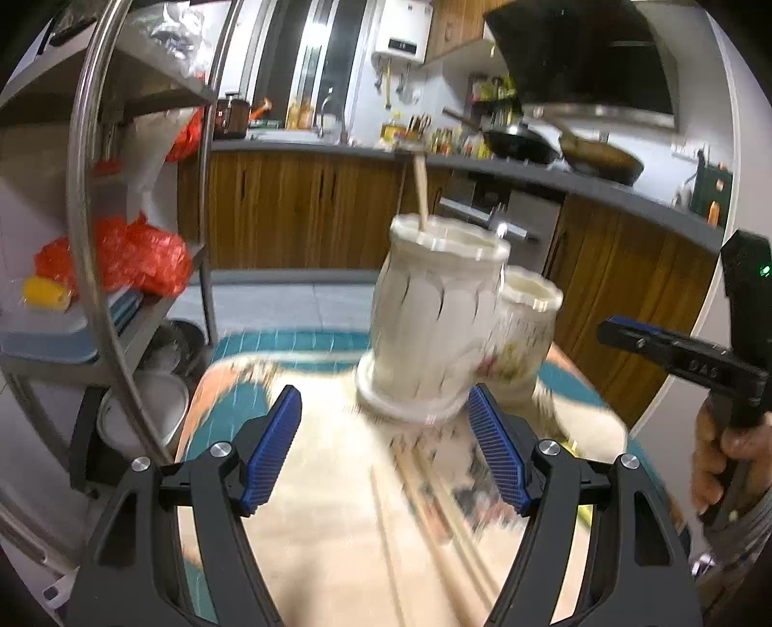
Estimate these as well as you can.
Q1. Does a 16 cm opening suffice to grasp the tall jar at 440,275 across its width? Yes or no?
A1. Yes.

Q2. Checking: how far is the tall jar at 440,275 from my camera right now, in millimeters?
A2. 175 mm.

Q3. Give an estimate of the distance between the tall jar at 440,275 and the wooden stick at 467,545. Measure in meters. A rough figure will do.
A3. 0.18 m.

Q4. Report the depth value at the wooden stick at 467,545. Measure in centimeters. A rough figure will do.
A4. 14 cm.

